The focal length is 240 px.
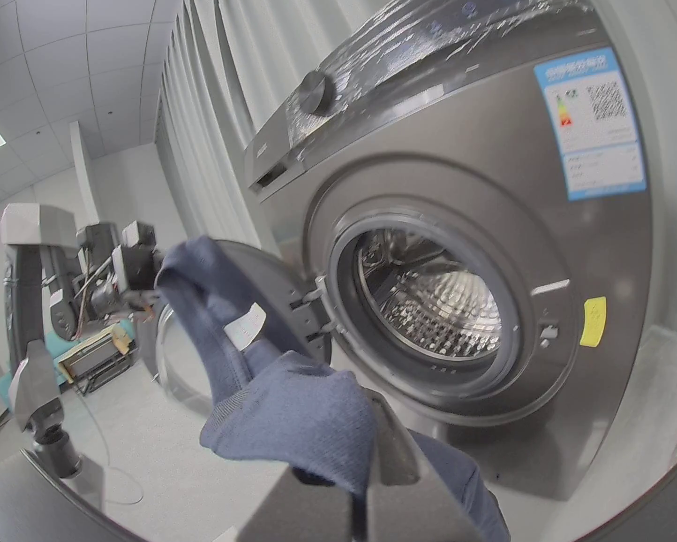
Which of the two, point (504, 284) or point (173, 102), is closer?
point (504, 284)

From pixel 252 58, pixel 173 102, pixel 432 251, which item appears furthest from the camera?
pixel 173 102

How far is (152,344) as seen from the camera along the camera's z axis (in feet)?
1.52

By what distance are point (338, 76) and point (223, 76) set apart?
4.812 feet

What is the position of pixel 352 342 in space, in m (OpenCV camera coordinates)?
(0.030, 0.153, 0.512)

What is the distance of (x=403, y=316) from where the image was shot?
1.835 ft

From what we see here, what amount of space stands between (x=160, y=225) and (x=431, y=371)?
4.33 metres

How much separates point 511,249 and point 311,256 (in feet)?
1.15

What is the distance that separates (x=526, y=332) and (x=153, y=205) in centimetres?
459.6

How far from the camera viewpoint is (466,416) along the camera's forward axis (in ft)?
1.14

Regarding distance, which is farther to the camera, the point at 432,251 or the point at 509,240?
the point at 432,251

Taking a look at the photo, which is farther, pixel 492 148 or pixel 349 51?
pixel 349 51

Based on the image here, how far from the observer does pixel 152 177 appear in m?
3.31

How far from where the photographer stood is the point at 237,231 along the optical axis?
1632mm

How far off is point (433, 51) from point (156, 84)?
3809 millimetres

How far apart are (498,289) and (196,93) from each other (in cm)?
204.2

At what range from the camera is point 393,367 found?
44.5 cm

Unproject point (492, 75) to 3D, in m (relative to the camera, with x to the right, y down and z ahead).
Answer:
(0.122, -0.157, 0.139)

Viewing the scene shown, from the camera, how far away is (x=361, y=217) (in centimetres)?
32.8

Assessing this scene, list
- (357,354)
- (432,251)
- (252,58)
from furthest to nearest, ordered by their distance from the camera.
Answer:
(252,58)
(432,251)
(357,354)

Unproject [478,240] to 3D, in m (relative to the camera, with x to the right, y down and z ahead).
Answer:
(0.146, -0.032, 0.229)

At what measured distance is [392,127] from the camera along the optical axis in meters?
0.23

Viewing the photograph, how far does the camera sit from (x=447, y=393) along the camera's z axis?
0.35 m
